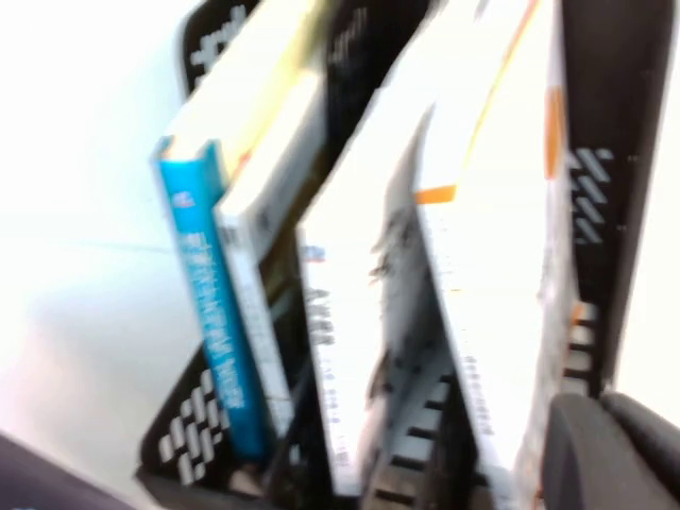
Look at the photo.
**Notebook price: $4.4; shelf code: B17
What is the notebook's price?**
The notebook's price is $4.4.

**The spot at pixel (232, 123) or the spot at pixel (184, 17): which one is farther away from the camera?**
spot at pixel (184, 17)

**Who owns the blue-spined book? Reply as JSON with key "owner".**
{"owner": "can't tell from the photo"}

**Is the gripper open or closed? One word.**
Closed

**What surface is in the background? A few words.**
A plain white surface

